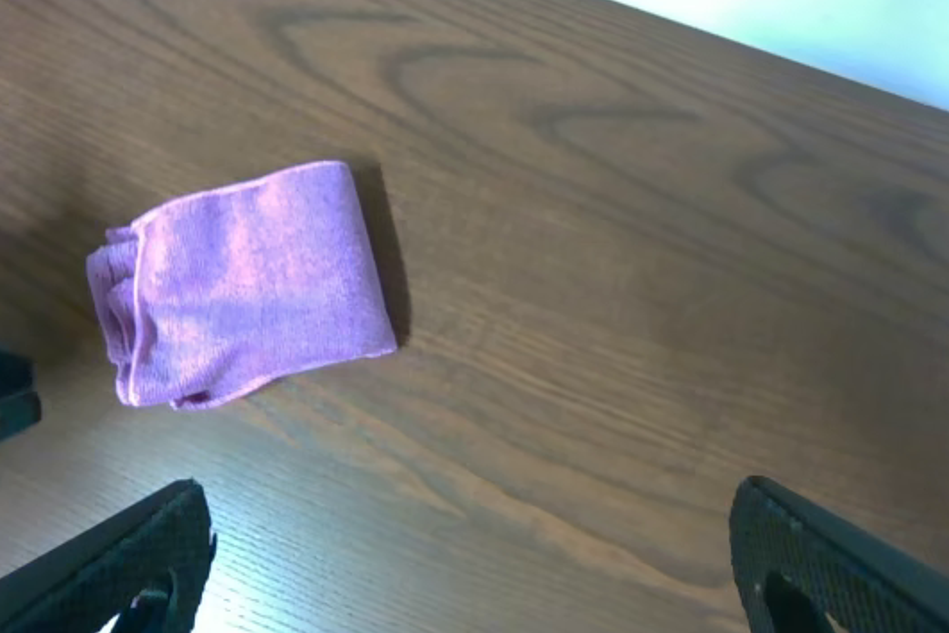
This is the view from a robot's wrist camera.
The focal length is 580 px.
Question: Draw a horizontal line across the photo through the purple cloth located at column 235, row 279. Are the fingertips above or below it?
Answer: Below.

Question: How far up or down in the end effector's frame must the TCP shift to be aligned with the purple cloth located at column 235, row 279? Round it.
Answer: Down 5 cm.

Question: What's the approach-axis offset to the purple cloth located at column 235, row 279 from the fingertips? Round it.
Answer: 25 cm.

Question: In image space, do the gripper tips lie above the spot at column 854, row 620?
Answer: Yes.

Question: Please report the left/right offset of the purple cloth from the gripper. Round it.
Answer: Left 14 cm.

